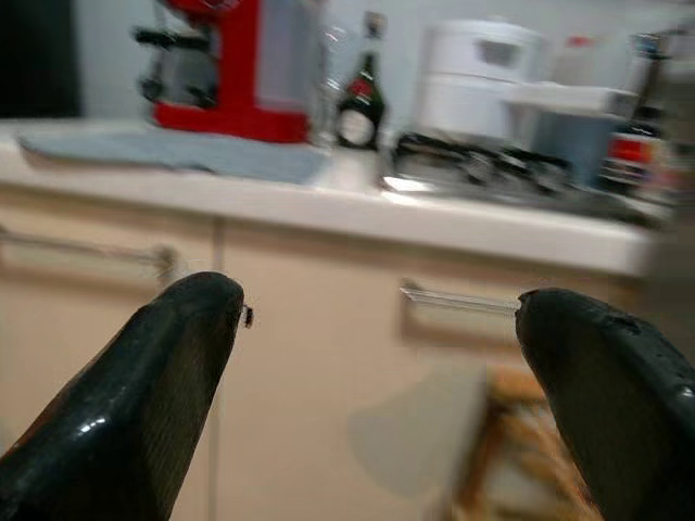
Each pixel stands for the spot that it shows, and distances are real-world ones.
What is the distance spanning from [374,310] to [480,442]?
6.94 inches

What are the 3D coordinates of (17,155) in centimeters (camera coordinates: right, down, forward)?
(-31.5, -9.4, 41.2)

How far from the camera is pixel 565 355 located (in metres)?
0.08

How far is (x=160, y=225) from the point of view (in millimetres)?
431

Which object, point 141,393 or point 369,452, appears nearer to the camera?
point 141,393

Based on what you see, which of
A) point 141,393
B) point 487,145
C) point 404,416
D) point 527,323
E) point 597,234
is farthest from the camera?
point 487,145

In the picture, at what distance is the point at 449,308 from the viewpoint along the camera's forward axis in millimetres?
427

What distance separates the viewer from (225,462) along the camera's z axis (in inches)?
20.67

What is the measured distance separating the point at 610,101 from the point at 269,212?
0.43 m

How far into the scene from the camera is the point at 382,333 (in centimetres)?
44.5

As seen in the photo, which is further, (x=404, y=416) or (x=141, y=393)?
(x=404, y=416)

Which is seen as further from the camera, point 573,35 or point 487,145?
point 573,35

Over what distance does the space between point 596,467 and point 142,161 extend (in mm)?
423

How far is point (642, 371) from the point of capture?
0.06 metres

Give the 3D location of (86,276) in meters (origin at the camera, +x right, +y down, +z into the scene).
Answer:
(-0.277, 0.022, 0.458)

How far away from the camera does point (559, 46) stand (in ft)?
2.90

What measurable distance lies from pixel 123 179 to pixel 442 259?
31.2 centimetres

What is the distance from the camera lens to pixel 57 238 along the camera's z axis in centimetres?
44.3

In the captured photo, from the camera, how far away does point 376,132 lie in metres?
0.83

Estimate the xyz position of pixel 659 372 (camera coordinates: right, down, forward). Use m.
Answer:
(0.045, 0.017, 0.063)

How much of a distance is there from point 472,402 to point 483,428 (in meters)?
0.03

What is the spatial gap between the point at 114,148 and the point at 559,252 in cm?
42.5

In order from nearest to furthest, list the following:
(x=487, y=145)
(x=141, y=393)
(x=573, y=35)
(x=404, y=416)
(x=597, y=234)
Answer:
(x=141, y=393) → (x=597, y=234) → (x=404, y=416) → (x=487, y=145) → (x=573, y=35)
